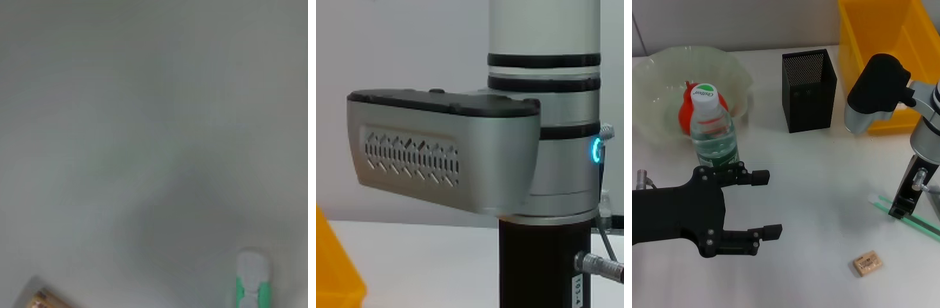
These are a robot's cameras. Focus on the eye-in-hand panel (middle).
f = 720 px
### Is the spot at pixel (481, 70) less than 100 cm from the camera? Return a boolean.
True

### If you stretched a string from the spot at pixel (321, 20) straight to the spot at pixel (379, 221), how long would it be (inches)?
Straight line: 9.4 in.

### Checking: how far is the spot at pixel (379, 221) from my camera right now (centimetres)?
I'd estimate 86.1 cm.

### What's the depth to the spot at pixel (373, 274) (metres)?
Around 0.692 m.

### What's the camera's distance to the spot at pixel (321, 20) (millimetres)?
Approximately 806 mm.

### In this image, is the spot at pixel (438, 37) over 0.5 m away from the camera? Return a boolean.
True

